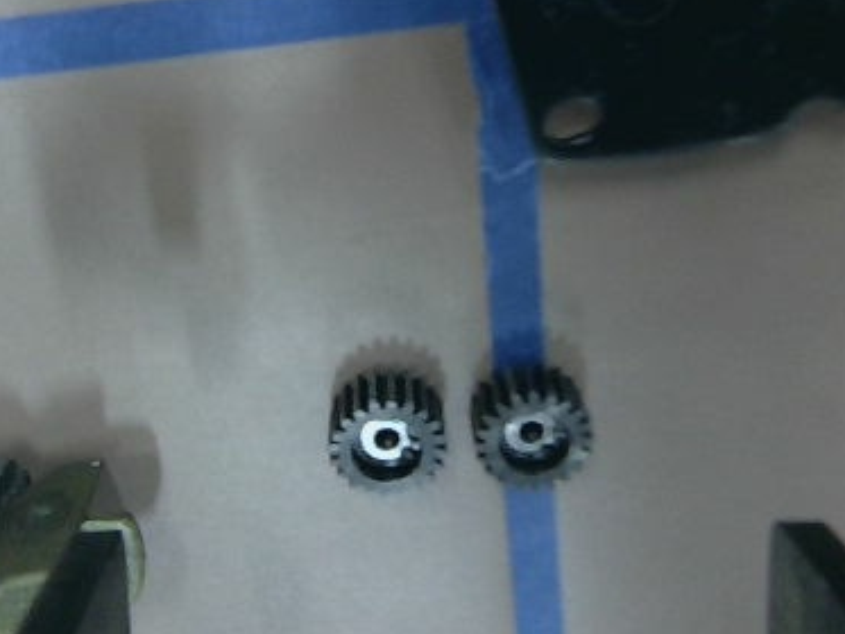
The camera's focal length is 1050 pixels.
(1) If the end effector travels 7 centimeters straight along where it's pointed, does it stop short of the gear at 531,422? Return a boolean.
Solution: False
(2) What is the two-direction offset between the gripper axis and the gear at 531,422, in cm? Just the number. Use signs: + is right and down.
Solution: [+1.9, -0.7]
